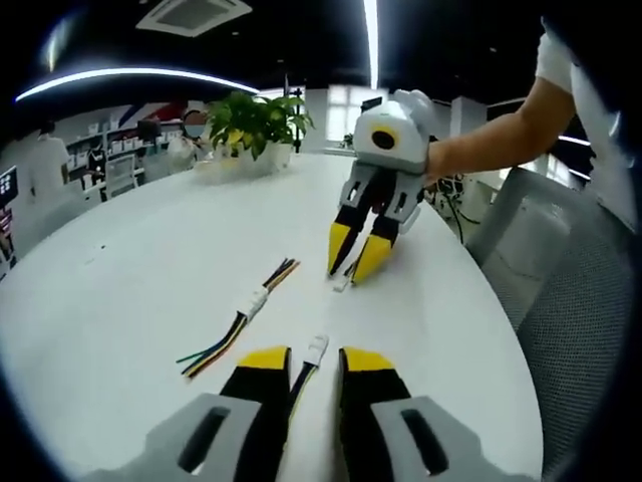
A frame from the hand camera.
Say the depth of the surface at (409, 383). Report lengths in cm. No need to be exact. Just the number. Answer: 11
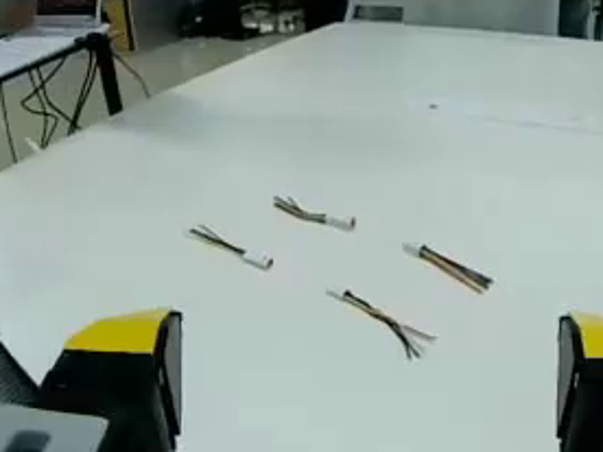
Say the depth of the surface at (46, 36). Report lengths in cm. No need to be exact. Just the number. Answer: 71
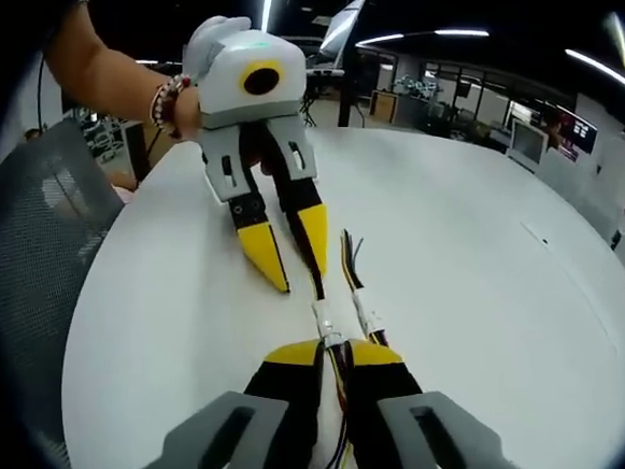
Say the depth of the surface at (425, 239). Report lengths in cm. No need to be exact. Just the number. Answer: 20
